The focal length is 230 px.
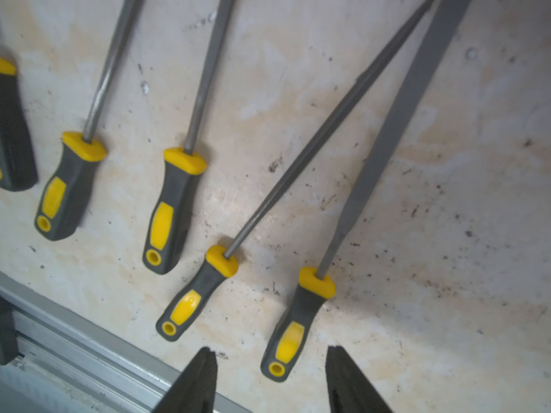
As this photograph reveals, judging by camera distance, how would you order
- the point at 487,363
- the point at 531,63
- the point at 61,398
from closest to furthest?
the point at 531,63 → the point at 487,363 → the point at 61,398

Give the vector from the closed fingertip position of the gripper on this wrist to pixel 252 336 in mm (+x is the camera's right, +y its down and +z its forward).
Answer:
(-12, 14, 33)

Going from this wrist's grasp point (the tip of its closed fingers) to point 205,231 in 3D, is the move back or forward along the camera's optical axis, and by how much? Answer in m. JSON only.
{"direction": "forward", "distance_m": 0.019}

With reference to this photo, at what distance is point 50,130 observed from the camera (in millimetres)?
117

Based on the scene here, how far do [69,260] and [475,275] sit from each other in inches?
8.48

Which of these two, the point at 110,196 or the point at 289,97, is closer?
the point at 289,97

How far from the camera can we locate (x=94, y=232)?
0.13 m

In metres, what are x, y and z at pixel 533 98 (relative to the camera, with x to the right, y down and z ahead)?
(0.077, -0.030, 0.071)

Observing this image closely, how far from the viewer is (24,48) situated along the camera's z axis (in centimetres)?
10.6

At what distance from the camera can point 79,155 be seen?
10.4 centimetres

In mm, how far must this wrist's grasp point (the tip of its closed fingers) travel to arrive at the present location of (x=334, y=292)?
33

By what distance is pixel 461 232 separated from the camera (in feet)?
0.28

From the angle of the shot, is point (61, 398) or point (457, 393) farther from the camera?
point (61, 398)

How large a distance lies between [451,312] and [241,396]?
129 mm

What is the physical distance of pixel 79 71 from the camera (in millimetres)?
103

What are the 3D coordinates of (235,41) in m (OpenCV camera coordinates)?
(-0.015, -0.055, 0.085)

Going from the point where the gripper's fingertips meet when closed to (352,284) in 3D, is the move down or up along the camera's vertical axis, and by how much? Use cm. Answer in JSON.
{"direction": "up", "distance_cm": 2.1}

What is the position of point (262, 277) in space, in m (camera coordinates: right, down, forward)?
(-0.007, 0.033, 0.113)

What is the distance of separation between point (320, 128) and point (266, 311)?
8.7 centimetres

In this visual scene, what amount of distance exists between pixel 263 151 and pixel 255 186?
1.4 cm

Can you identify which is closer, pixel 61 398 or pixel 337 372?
pixel 337 372

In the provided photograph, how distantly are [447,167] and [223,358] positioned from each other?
146mm

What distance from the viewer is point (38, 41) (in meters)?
0.10

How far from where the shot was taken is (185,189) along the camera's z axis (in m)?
0.10

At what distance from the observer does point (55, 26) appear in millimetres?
100

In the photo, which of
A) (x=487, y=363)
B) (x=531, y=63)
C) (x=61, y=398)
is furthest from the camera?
(x=61, y=398)

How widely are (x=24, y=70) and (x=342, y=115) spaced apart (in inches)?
5.79
